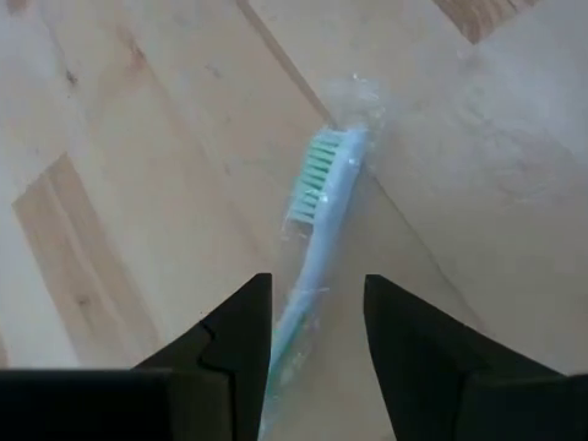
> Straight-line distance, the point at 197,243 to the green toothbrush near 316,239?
4.4 cm
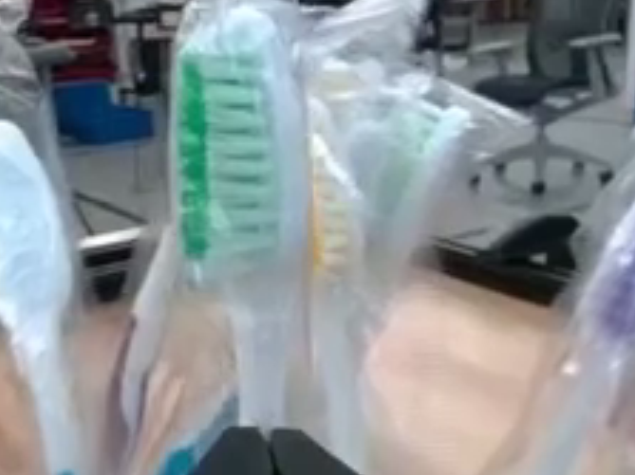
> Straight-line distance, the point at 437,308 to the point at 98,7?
585.9 cm
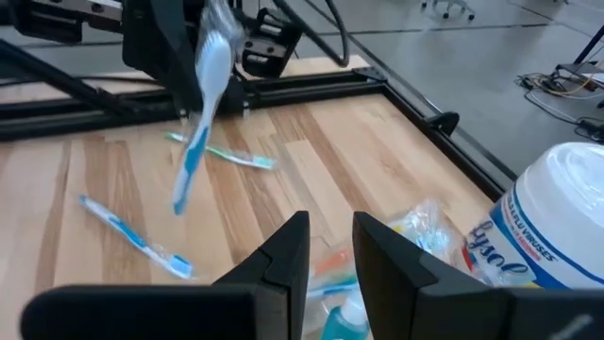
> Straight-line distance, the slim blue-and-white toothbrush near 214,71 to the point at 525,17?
588.0 cm
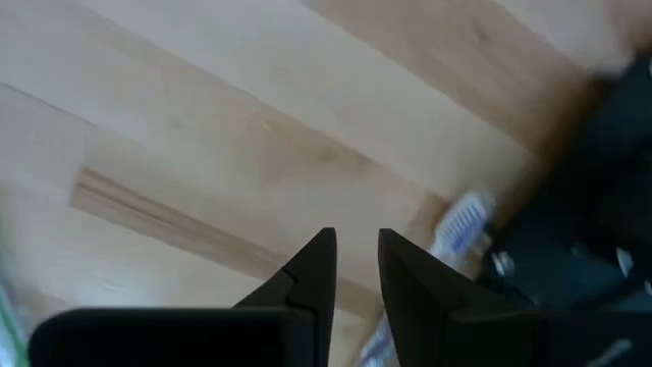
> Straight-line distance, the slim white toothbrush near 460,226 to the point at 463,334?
13.4 cm
